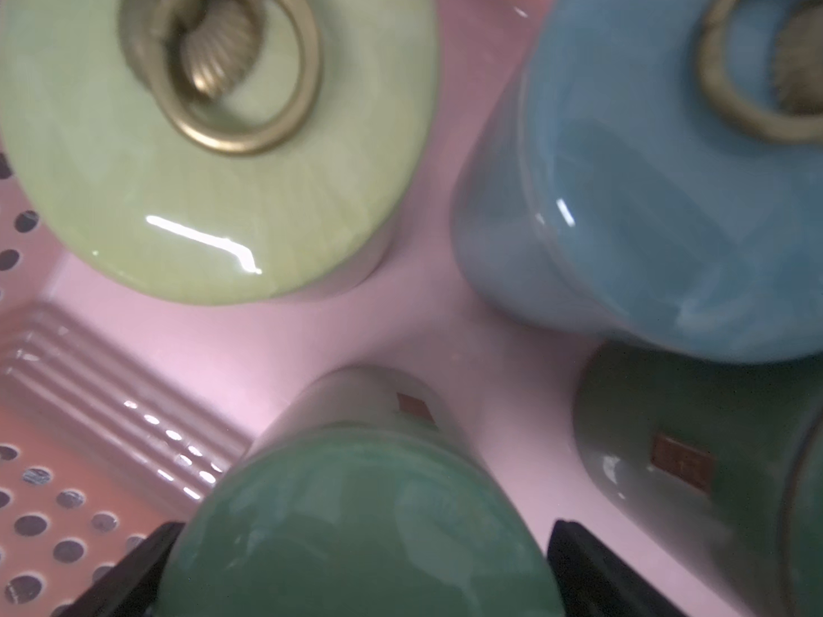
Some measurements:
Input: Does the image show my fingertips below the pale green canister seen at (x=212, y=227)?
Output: yes
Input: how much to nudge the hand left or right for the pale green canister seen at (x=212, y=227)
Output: left 1.0 in
